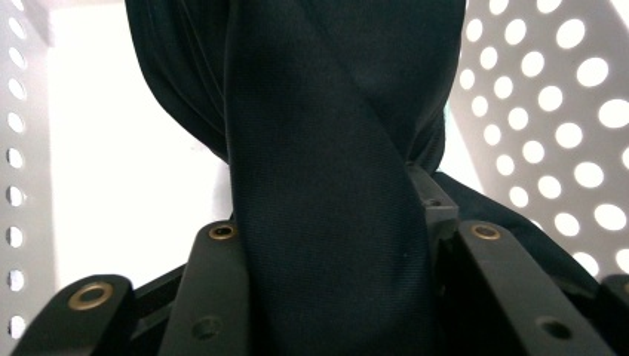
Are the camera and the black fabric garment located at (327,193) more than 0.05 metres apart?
Yes.
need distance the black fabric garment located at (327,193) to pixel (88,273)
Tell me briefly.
Best guess: 0.121 metres.
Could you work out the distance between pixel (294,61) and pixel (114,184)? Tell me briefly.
Roughly 0.116 metres.
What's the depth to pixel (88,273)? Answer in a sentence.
It's about 0.131 metres away.
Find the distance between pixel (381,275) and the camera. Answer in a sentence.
That's 0.065 metres.
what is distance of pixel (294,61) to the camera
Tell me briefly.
Looks like 0.067 metres.
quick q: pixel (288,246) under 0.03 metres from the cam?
No.
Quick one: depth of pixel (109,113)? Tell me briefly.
Roughly 0.151 metres.
